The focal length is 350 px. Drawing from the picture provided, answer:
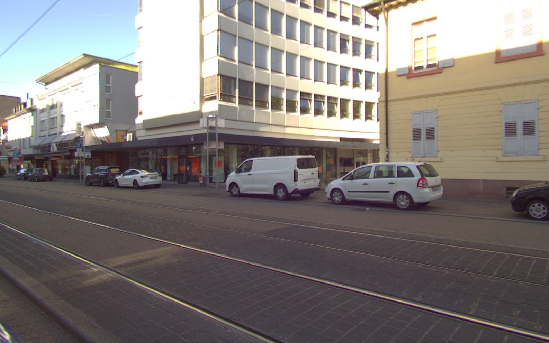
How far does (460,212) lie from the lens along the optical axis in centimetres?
1130

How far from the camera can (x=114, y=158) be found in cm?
3982

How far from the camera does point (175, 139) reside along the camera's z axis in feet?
83.1

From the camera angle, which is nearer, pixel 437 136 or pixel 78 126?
pixel 437 136

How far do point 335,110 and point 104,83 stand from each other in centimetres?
2584

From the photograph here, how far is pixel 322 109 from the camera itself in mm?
33440

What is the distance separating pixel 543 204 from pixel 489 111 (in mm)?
5444

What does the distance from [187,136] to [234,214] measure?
60.4 feet

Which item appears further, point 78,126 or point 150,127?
point 78,126

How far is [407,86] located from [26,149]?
62096 millimetres

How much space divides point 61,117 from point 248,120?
3404 cm

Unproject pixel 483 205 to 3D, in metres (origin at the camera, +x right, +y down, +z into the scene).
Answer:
(7.72, 1.21, 12.78)

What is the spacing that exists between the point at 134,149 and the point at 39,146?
3102 centimetres

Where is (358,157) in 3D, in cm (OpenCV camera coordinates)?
(889, -147, 3641)

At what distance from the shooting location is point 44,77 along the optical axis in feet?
165

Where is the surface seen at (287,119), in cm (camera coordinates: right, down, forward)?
(111, -444, 3016)

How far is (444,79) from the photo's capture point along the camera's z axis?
48.1 ft

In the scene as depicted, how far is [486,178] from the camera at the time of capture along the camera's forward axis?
13712mm

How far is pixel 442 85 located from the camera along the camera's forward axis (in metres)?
14.7

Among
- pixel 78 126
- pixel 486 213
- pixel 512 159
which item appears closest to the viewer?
pixel 486 213

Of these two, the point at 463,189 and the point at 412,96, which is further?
the point at 412,96

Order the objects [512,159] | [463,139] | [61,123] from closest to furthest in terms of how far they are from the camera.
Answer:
[512,159]
[463,139]
[61,123]

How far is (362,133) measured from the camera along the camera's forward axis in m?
35.9
